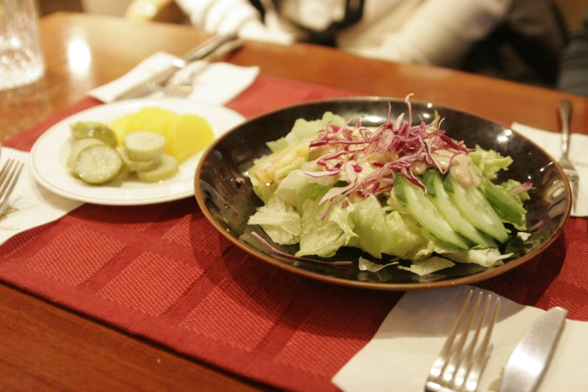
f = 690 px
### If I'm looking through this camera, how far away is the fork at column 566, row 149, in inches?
21in

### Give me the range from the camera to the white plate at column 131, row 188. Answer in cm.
49cm

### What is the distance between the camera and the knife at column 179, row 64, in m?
0.67m

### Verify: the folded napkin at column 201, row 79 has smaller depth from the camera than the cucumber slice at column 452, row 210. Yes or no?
no

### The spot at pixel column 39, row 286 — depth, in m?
0.41m

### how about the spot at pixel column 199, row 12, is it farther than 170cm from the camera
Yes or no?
no

